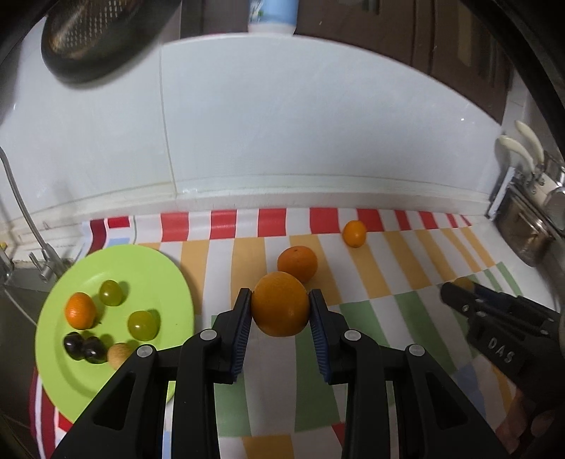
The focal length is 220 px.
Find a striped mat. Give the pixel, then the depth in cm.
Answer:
(396, 311), 20.3 cm

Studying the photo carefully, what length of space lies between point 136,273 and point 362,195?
323 mm

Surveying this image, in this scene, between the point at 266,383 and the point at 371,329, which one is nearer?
the point at 266,383

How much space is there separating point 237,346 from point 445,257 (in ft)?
1.11

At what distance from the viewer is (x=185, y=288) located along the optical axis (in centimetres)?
18.9

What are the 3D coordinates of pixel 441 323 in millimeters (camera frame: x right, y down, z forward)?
(187, 97, 186)

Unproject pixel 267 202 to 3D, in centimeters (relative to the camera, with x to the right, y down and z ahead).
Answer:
(-1.7, -5.2, 29.0)

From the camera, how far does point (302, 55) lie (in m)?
0.18

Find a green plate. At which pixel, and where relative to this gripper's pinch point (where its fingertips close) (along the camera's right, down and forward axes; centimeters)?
(148, 268), offset (-14.5, -0.4, 7.8)

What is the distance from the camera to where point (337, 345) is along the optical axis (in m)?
0.07

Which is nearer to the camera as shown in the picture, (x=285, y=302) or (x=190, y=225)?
(x=285, y=302)

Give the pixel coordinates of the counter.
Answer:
(501,243)

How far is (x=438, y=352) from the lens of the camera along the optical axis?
0.16 metres

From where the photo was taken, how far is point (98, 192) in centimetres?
23.9

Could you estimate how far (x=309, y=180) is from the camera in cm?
29.4

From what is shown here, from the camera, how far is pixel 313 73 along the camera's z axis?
7.64 inches

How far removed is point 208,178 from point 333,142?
0.563 feet

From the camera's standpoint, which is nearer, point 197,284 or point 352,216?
point 197,284

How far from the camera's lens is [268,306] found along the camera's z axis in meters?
0.10

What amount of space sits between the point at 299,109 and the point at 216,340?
0.25m
